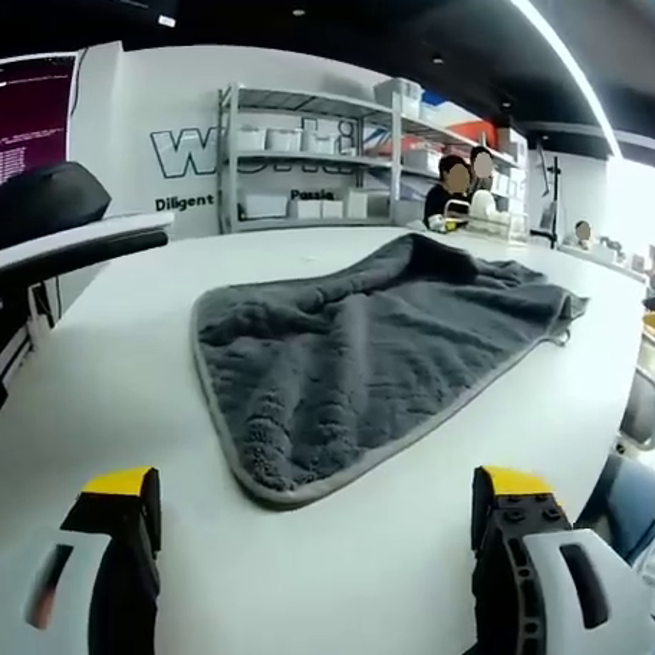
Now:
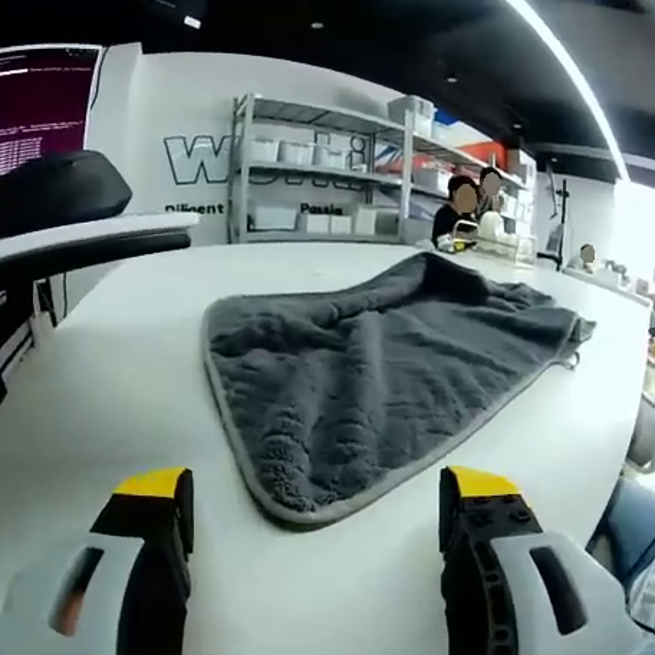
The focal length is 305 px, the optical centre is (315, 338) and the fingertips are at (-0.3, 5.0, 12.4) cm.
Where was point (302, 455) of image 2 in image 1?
[282, 437]
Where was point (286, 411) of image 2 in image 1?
[267, 395]
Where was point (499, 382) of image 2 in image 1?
[485, 360]
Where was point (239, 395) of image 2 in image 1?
[224, 382]
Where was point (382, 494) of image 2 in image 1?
[362, 473]
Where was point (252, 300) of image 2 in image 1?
[240, 289]
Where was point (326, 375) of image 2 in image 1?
[308, 359]
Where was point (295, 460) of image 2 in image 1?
[274, 442]
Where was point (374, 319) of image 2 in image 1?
[359, 302]
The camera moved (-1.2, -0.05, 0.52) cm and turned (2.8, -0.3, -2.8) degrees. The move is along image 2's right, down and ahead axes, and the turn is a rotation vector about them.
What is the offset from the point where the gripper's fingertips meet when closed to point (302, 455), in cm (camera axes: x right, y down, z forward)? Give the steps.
Same point in image 1: (282, 437)
Lens distortion: small
Without the rotation = (282, 437) rotated by (-2.8, 0.3, 2.8) degrees = (278, 452)
Disparity in x = 278 - 302 = -24 px
Pixels from centre = 278 - 315 = -37 px
Depth = (focal length · move right - pixels from centre · move ahead) / disparity = (305 · (-1.2) - (-37) · 0.52) / (-24) = (-366 - (-19.24)) / (-24) = -346.76 / (-24) = 14.4 cm
Right of the camera ≈ -0.6 cm
Down from the camera ≈ 5.8 cm
Offset = (right, down, depth) - fingertips = (-0.6, 5.8, 14.4) - (-0.3, 5.0, 12.4) = (-0.3, 0.8, 2.0) cm
Is that point where the fingertips would close? no
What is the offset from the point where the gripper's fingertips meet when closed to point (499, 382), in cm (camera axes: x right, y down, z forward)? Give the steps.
Same point in image 1: (485, 360)
Lens distortion: too large to triangulate
Estimated depth ≈ 22.1 cm
Right of the camera ≈ 15.5 cm
Down from the camera ≈ 3.7 cm
Offset = (right, down, depth) - fingertips = (15.5, 3.7, 22.1) - (-0.3, 5.0, 12.4) = (15.8, -1.3, 9.7) cm
Is that point where the fingertips would close? no
